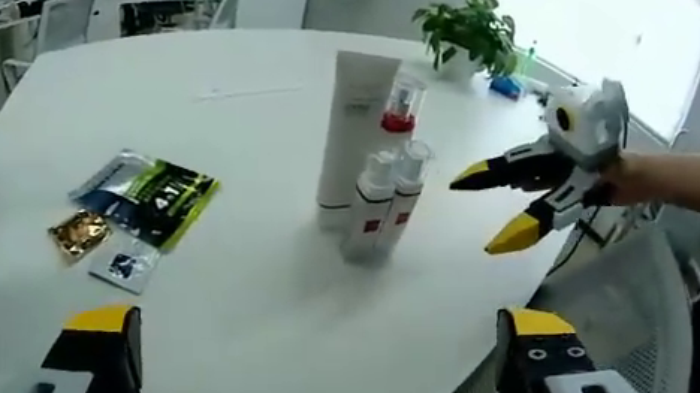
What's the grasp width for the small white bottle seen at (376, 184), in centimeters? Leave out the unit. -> 3.2
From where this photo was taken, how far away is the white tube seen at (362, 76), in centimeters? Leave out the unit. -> 24.8
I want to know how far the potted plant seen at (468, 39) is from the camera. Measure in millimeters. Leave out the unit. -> 885
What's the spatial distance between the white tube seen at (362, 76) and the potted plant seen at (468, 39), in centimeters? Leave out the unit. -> 85.2
